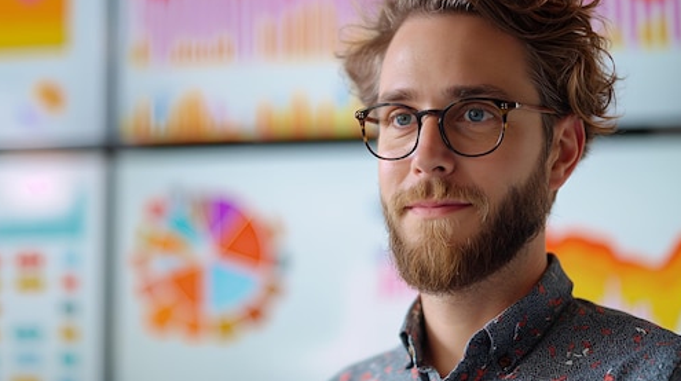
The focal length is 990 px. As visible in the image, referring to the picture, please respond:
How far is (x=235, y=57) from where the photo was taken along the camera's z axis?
2235 millimetres

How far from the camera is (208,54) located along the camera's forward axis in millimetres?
2242

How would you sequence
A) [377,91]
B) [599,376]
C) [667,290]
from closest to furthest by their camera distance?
[599,376], [377,91], [667,290]

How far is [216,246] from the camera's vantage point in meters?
2.20

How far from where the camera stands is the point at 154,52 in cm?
225

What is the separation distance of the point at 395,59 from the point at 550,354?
442mm

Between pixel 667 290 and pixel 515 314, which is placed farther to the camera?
pixel 667 290

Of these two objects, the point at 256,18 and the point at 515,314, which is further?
the point at 256,18

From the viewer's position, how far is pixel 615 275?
6.81ft

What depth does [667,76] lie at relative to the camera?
2.11 meters

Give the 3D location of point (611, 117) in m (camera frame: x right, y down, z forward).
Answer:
(0.39, -0.11, 1.45)

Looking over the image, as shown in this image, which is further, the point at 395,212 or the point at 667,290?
the point at 667,290

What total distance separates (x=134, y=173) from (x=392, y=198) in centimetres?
107

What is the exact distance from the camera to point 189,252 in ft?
7.24

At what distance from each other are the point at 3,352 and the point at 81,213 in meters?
0.37

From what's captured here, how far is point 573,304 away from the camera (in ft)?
4.34

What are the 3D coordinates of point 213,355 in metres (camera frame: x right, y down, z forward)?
(-0.28, 0.37, 2.19)

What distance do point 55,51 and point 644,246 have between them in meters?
1.39

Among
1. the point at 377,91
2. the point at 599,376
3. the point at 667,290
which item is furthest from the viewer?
the point at 667,290

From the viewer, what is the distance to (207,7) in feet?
7.38

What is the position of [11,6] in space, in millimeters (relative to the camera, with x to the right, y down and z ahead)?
(-778, -436, 2315)

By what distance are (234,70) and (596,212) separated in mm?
851

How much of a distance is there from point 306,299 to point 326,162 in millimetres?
303
